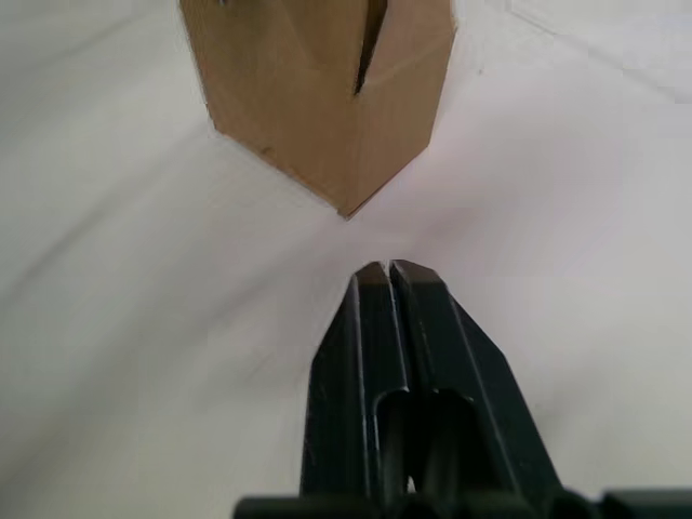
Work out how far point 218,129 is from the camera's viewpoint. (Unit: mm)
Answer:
Close to 213 mm.
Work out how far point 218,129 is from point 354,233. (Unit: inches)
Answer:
Roughly 3.7 in.
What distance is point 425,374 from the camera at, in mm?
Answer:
It's 62 mm away.
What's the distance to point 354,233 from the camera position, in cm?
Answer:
Somewhere near 18.0 cm.
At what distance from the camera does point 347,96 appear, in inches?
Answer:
It's about 5.5 in away.
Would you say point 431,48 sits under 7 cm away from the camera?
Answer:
No.
